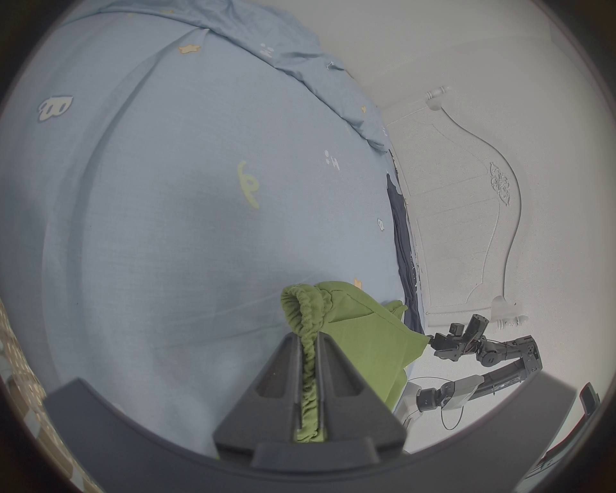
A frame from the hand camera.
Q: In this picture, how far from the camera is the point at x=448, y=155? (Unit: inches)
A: Maybe 26.5in.
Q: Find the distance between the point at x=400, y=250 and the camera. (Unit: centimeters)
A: The point at x=400, y=250 sits about 54.1cm away.
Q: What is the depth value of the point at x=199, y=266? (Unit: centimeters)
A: Roughly 11.0cm.
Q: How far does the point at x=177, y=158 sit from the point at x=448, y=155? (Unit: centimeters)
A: Approximately 113.4cm.
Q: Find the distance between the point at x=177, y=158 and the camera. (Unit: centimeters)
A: Somewhere near 10.6cm.
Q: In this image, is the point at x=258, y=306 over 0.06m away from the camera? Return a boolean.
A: True
